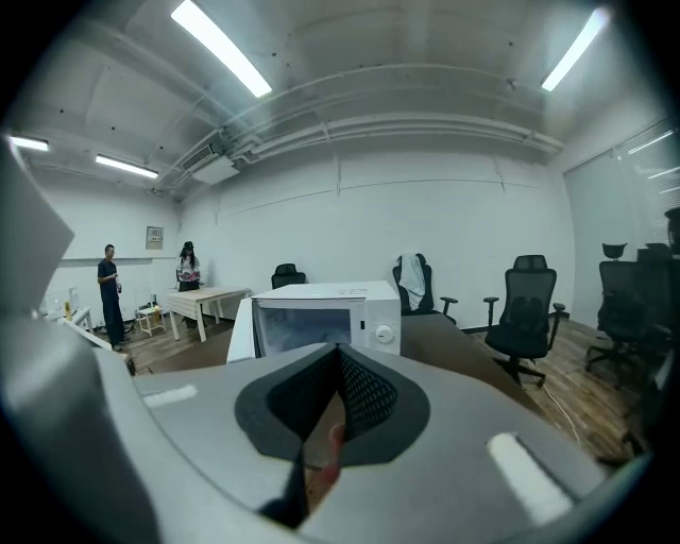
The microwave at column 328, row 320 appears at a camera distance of 68 centimetres.
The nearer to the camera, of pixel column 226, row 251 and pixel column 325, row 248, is pixel column 325, row 248.
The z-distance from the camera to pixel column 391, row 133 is 161 centimetres.
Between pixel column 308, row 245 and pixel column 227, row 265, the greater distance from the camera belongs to pixel column 227, row 265.
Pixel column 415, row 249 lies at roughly 191 centimetres from the camera.
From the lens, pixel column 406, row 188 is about 190 centimetres away.
